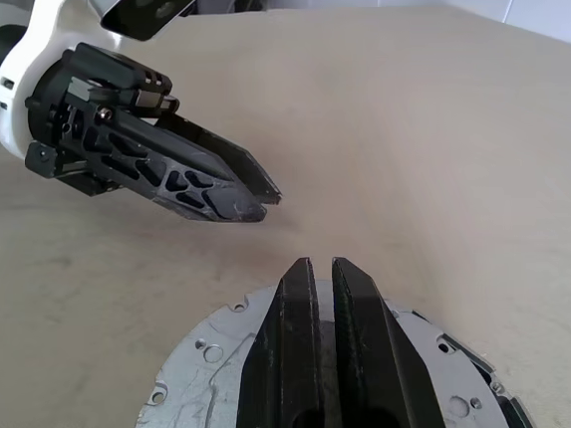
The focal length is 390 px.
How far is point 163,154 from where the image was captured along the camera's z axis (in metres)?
0.148

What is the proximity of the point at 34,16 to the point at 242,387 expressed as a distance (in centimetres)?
15.8

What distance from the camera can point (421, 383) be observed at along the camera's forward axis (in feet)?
0.222

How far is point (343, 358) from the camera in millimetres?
78

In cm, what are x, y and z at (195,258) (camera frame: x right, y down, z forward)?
(-4.2, 2.1, 18.4)

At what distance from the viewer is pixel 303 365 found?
2.61 inches

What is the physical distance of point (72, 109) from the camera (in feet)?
0.489

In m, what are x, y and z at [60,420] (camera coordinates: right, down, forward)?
(-0.073, 0.067, 0.126)

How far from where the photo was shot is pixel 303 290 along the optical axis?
0.086 metres

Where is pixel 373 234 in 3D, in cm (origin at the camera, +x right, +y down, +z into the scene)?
(4.4, 1.0, 19.8)

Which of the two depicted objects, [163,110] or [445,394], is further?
[163,110]

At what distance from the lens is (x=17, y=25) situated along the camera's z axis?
0.549ft

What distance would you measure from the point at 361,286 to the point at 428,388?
0.083 ft

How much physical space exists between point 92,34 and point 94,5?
1.7 centimetres

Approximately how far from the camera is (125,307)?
0.162m

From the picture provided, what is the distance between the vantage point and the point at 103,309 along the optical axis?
0.530ft

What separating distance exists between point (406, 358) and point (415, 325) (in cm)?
1.9

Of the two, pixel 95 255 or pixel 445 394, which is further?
pixel 95 255

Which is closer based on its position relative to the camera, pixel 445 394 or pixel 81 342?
pixel 445 394

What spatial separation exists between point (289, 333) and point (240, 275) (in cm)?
10.4
